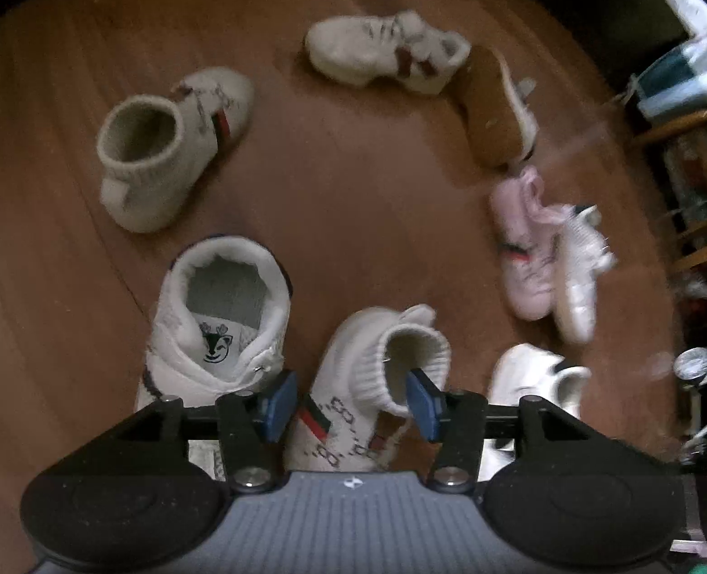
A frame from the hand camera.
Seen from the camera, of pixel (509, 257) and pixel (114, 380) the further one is pixel (509, 257).
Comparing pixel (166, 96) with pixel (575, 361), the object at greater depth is pixel (575, 361).
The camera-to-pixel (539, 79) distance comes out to forty-seven centimetres.
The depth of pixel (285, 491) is five centimetres.
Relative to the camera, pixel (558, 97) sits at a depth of forty-nine centimetres.
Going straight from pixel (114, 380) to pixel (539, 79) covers seventy-two centimetres.
